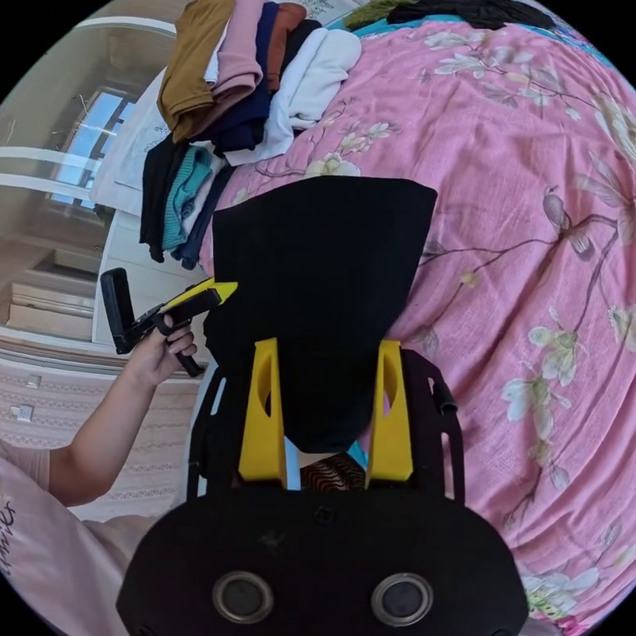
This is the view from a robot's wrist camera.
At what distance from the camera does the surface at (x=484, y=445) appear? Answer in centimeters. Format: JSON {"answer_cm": 9.0}
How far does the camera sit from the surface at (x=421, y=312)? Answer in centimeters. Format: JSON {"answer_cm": 13.2}
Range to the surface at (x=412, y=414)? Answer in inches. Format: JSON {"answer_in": 2.8}
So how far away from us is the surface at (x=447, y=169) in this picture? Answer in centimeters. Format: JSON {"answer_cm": 13.4}
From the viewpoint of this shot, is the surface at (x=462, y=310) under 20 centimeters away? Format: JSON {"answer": true}
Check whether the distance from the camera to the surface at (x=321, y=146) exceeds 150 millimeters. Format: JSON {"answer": true}
